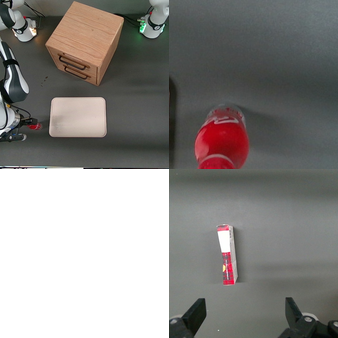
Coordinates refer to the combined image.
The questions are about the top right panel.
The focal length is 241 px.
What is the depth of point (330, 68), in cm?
32.1
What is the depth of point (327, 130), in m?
0.332
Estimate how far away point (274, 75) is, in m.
0.324
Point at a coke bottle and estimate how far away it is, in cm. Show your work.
Location: (221, 144)
Edges: (195, 155), (247, 155)
Apparent size = 247 - 195 = 52 px
Physical size: about 4.6 cm
Distance from the camera = focal length * physical size / apparent size = 241 * 4.6 / 52 = 21.3 cm
